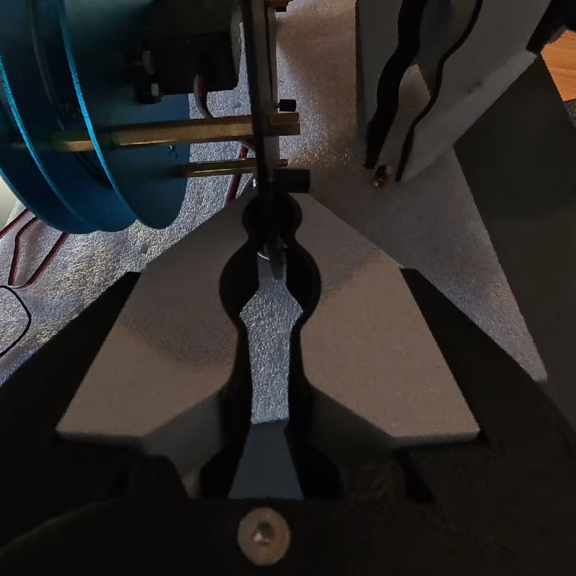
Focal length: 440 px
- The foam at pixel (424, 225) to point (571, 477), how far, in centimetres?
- That's roughly 12cm.
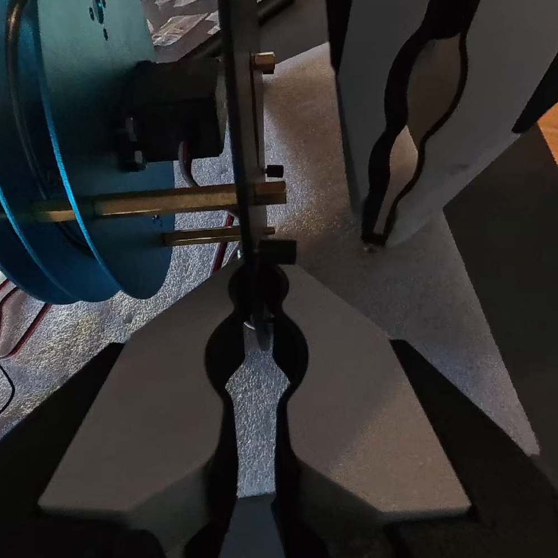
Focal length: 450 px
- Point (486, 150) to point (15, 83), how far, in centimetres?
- That's roughly 13cm.
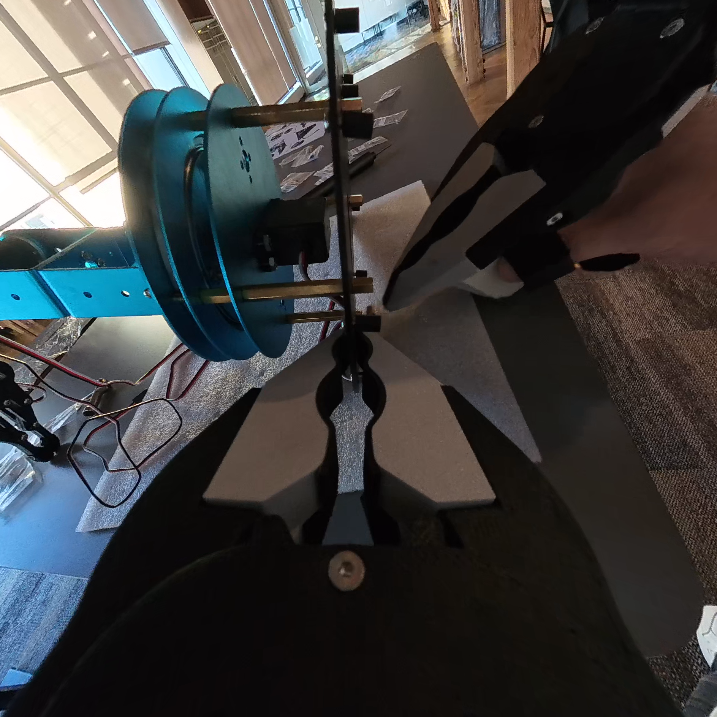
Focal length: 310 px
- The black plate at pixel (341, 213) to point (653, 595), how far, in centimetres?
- That's roughly 15cm.
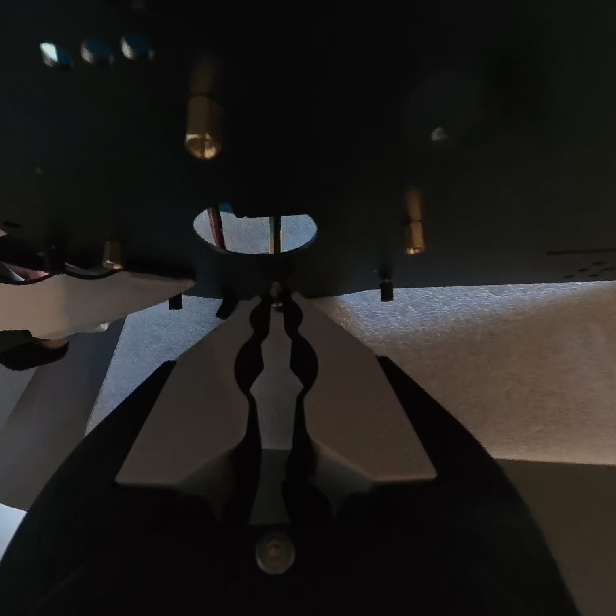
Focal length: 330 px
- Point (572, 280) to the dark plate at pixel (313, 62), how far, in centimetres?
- That's roughly 17cm.
